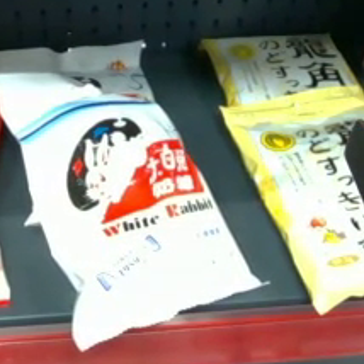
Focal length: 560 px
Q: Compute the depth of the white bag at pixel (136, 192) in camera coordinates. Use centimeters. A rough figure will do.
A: Approx. 37 centimeters.
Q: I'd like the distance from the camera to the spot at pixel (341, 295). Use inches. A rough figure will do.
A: Approx. 15 inches.
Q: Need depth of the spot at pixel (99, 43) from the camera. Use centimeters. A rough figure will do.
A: Approx. 52 centimeters.
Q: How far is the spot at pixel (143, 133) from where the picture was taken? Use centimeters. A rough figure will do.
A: Approx. 38 centimeters.
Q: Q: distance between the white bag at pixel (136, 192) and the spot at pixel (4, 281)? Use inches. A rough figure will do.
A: Approx. 4 inches.
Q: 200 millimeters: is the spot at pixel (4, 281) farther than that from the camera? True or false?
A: True.
